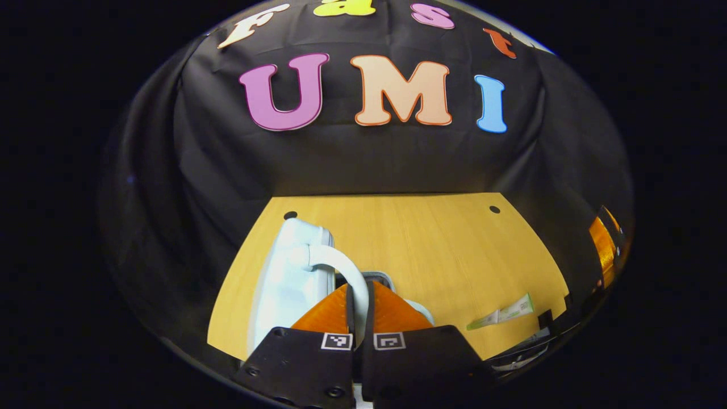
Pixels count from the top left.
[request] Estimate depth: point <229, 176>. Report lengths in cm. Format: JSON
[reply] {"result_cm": 60.8}
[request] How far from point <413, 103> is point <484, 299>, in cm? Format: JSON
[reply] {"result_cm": 66.6}
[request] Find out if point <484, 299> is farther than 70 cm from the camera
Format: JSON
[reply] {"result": false}
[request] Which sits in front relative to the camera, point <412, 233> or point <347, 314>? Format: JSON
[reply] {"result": "point <347, 314>"}
